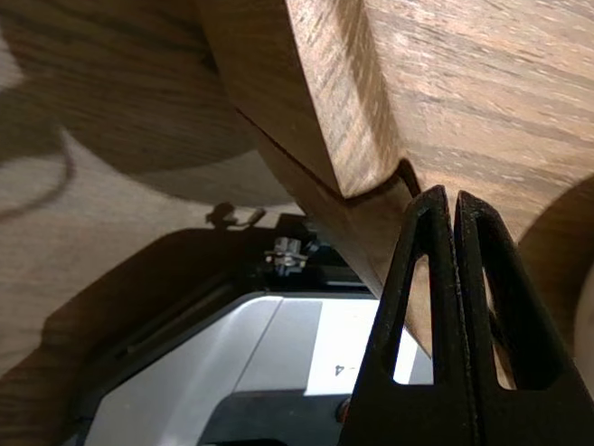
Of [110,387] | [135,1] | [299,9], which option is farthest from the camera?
[135,1]

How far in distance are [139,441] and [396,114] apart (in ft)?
1.648

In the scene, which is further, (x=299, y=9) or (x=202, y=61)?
(x=202, y=61)

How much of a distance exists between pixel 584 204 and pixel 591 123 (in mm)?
22

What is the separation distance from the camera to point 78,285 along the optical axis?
79.1 cm

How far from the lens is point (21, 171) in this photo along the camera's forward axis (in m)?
0.740

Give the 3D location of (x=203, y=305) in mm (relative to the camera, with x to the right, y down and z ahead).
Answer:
(-82, 75, 560)

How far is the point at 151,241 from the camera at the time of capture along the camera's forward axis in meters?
0.797

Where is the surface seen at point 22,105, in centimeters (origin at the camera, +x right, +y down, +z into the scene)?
(-30.2, -13.2, 72.3)

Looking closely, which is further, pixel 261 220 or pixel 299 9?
pixel 261 220

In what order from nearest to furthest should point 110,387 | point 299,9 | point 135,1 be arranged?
1. point 299,9
2. point 110,387
3. point 135,1

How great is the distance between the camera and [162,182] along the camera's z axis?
0.781m

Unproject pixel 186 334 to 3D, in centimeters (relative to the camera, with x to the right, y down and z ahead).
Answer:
(-9.3, 9.6, 53.3)

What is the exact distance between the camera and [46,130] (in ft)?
2.412

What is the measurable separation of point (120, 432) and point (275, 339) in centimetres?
15.5

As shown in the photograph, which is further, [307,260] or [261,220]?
[261,220]

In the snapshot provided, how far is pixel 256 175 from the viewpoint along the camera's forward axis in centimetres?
80.7

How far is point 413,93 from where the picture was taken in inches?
5.15

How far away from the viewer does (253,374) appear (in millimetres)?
553

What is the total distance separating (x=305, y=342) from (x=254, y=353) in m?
0.047

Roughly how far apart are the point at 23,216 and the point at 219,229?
8.77 inches

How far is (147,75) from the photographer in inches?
29.33

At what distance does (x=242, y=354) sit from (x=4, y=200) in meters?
0.376
